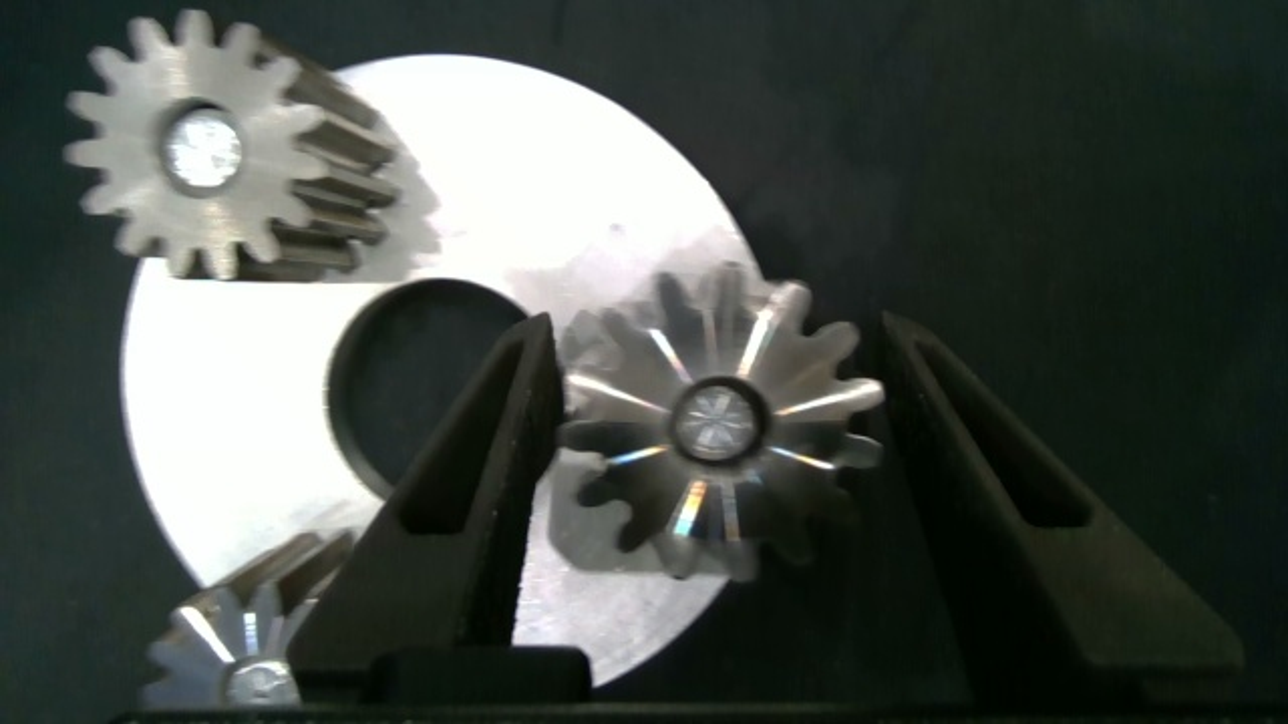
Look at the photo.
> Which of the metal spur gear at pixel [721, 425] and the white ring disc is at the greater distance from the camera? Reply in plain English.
The white ring disc.
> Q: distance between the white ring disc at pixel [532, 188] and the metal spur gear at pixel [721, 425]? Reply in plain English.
They're about 6.0 centimetres apart.
